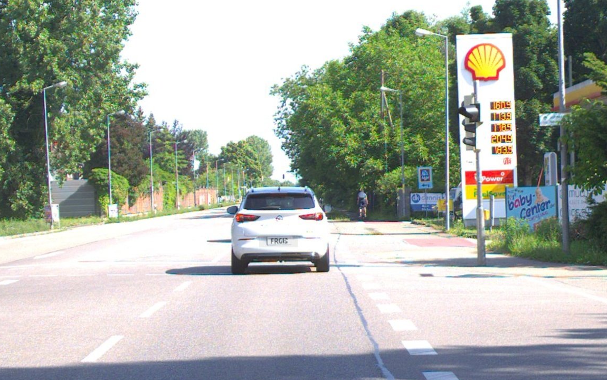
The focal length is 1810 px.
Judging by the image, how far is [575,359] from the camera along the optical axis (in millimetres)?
16141

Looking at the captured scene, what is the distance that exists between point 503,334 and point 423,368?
135 inches

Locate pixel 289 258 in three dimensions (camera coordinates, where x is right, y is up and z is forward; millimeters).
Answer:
(-256, -1233, 32636)

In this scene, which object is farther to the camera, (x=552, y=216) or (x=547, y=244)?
(x=552, y=216)

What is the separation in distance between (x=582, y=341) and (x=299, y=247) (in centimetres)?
1490

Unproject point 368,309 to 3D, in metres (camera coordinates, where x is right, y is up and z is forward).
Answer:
(0.84, -1.53, 23.25)

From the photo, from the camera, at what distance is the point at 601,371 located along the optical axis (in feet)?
49.7

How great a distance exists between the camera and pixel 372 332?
19.6 metres

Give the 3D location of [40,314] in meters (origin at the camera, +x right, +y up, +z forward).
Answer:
(-3.36, -1.58, 23.13)

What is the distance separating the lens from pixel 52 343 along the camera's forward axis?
18.6 meters

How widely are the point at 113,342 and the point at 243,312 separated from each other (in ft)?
14.3

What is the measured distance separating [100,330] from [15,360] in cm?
345

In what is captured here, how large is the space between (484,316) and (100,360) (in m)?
6.04

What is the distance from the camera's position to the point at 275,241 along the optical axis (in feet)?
107

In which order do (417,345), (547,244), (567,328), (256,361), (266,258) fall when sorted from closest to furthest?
1. (256,361)
2. (417,345)
3. (567,328)
4. (266,258)
5. (547,244)

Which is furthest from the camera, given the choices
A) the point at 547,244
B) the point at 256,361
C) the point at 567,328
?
the point at 547,244

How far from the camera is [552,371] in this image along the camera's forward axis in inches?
599

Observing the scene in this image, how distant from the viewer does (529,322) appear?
20013mm

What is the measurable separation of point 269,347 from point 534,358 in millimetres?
2843

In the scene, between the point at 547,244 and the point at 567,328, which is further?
the point at 547,244

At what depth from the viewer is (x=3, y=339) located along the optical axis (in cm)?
1945

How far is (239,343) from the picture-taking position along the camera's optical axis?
60.0 ft

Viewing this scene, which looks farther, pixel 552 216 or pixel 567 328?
pixel 552 216
